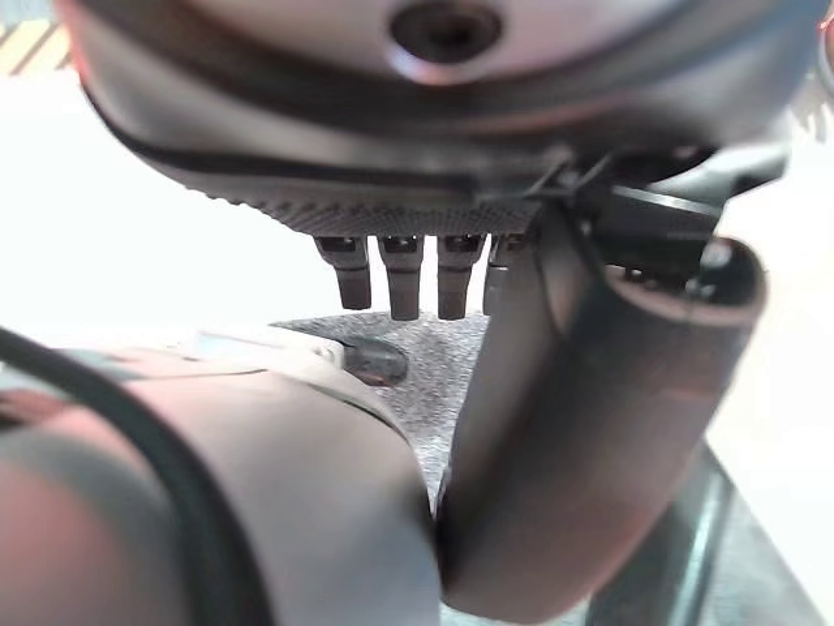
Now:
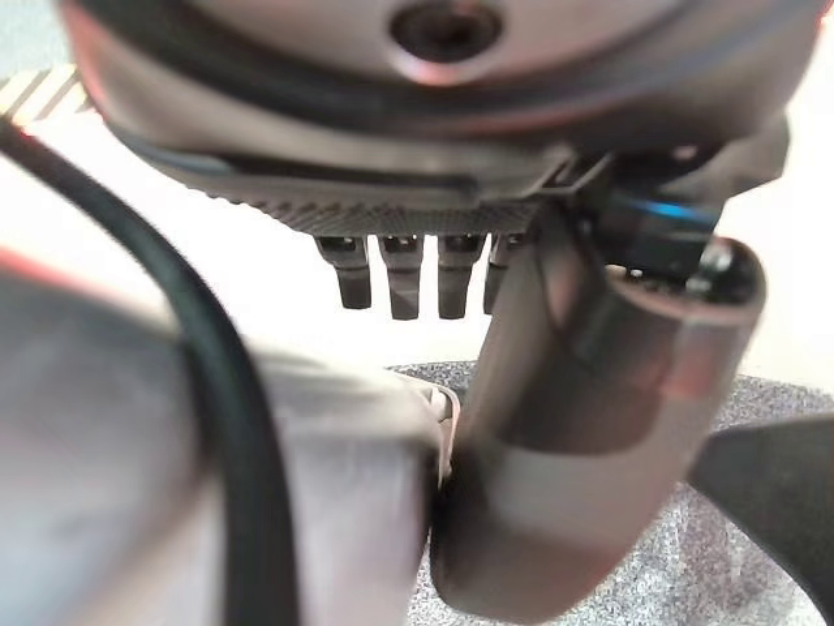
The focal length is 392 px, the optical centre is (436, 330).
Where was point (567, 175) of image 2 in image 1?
on the gripper
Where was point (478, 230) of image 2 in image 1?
on the gripper
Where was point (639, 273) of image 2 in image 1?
on the gripper
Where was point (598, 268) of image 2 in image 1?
on the gripper
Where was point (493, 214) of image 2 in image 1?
on the gripper
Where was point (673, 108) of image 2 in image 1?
on the gripper
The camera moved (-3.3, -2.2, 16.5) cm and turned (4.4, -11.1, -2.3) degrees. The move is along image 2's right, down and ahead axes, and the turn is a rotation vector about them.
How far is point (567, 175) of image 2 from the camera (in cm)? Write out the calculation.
Match in image 1: it moves with the camera, so can't triangulate
Estimated depth: about 6.0 cm
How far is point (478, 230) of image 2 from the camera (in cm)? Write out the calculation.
Match in image 1: it moves with the camera, so can't triangulate
Estimated depth: about 9.4 cm
